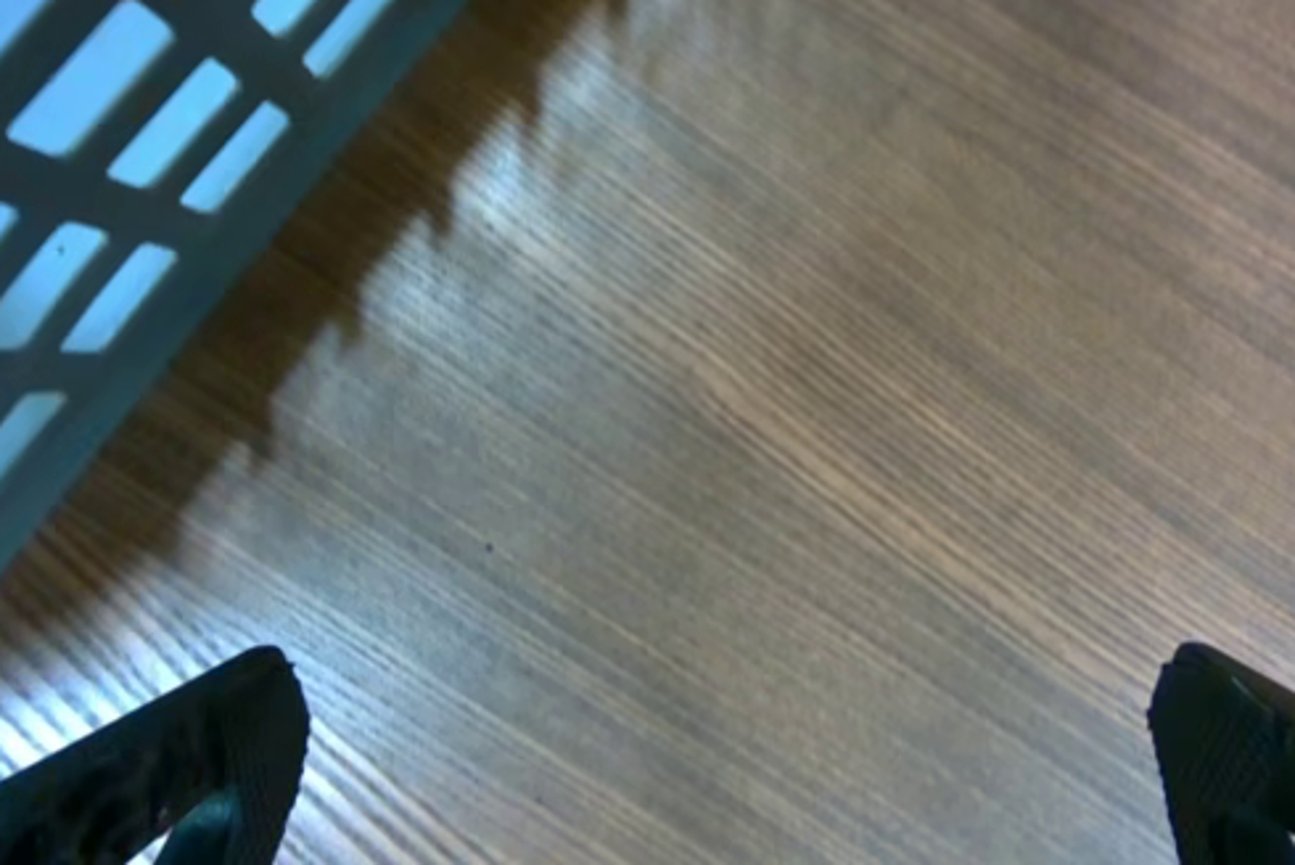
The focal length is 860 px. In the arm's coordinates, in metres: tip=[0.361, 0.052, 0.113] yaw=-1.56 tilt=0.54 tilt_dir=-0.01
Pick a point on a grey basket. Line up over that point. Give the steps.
Grey basket: pixel (146, 59)
Where the gripper would land: (726, 566)
Gap right in the picture ~ -0.093 m
Gap up in the picture ~ 0.090 m
Picture right, in the arm's axes = (cos(yaw), sin(yaw)) = (cos(-1.56), sin(-1.56)) = (0.011, -1.000)
Picture up, in the arm's axes = (-sin(yaw), cos(yaw)) = (1.000, 0.011)
Move = gap right * picture right + gap up * picture up = -0.093 * (0.011, -1.000) + 0.090 * (1.000, 0.011) = (0.089, 0.094) m
Goal = tip + move = (0.361, 0.052) + (0.089, 0.094) = (0.450, 0.146) m
Length of the move = sqrt(0.089**2 + 0.094**2) = 0.129 m
Lined up already (within 0.02 m)? 0.129 >= 0.02, so no
